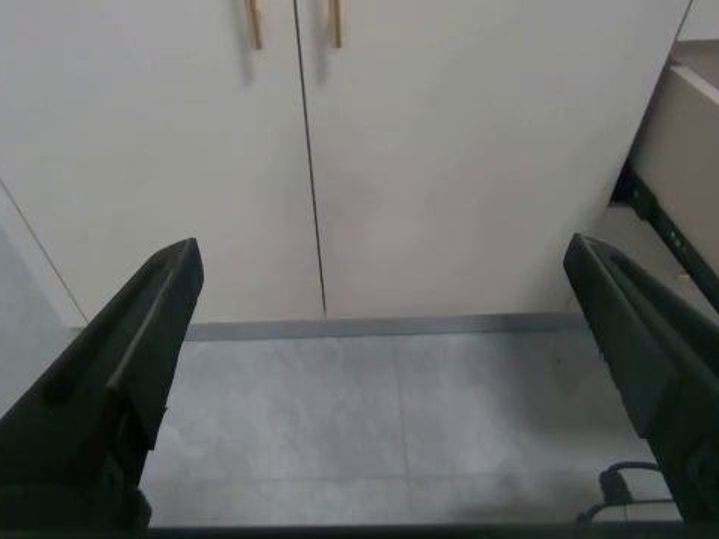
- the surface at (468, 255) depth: 752mm
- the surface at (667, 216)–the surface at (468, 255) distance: 267mm
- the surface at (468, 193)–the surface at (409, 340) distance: 370mm
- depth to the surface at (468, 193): 666mm
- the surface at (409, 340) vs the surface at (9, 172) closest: The surface at (9, 172)
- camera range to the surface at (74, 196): 615mm
